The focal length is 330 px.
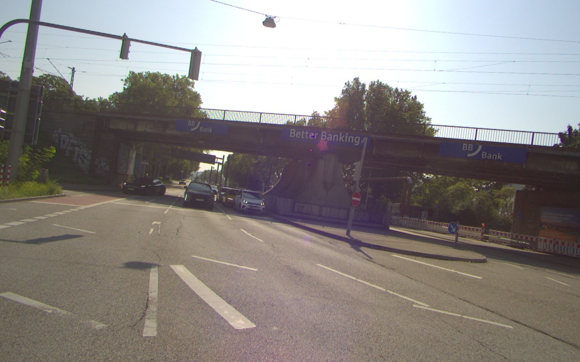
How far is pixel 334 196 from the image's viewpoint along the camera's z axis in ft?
81.8

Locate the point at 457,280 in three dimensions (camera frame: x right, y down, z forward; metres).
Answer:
(4.22, 2.40, 8.07)

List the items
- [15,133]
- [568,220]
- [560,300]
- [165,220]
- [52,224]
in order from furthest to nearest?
[568,220]
[15,133]
[165,220]
[52,224]
[560,300]

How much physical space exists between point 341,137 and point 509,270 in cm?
1450

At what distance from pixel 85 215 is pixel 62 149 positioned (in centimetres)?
2605

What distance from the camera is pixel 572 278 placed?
11438 mm

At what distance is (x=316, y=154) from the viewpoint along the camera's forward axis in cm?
2916

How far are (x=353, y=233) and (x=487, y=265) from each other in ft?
18.5

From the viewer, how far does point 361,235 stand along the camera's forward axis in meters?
14.8

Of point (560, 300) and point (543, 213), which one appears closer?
point (560, 300)

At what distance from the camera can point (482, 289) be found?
7212 mm

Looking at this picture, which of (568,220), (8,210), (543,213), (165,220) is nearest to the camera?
(8,210)

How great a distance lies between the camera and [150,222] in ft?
38.8

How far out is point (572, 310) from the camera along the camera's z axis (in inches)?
245

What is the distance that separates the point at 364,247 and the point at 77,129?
30927mm

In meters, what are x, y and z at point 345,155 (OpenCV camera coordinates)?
(4.50, -1.98, 26.64)

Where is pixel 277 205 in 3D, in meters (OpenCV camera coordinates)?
(-0.81, 1.58, 22.21)

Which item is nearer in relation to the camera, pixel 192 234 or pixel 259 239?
pixel 192 234

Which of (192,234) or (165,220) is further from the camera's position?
(165,220)

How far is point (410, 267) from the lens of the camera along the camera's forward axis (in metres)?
9.10

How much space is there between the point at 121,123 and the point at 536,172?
34706 mm

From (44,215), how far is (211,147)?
2578 cm

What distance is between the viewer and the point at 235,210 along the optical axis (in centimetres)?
2316
